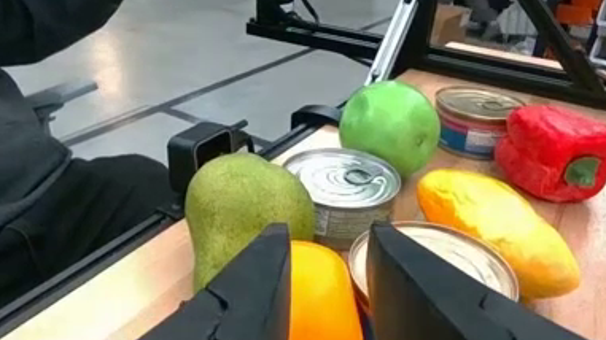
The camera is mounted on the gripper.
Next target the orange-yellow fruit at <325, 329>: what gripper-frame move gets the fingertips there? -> 1.0 cm to the right, then 8.5 cm down, then 7.7 cm forward
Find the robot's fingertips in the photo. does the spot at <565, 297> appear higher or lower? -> lower
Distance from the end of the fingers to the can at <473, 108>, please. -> 41.1 cm
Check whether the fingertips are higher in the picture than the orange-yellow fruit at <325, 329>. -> yes
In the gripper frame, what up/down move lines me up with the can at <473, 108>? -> 7.1 cm down
